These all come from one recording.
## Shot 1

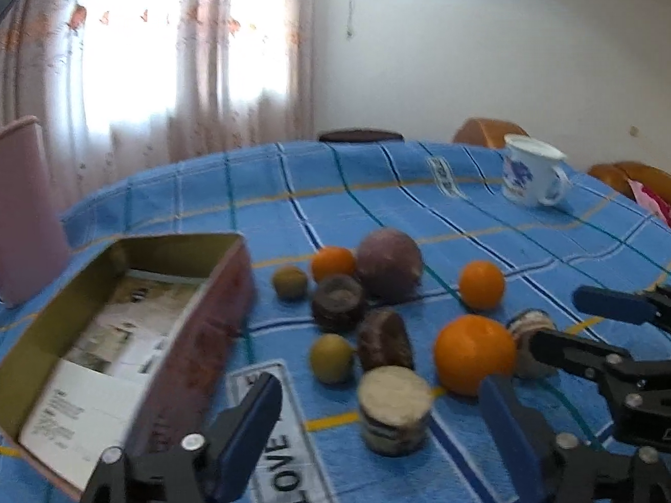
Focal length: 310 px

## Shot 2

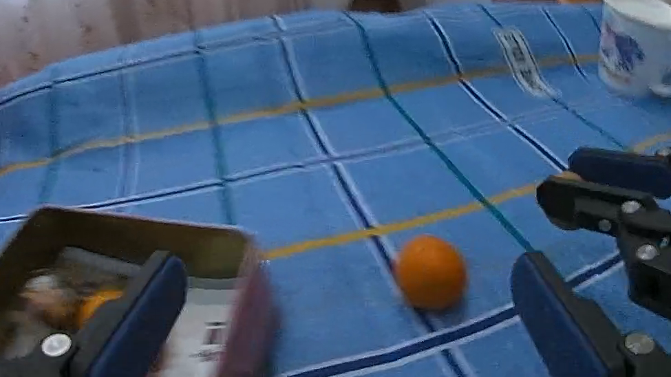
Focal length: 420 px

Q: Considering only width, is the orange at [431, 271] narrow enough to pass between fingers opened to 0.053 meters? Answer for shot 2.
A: Yep.
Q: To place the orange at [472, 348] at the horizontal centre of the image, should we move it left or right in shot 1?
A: left
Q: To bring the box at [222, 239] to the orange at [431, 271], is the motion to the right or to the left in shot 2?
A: right
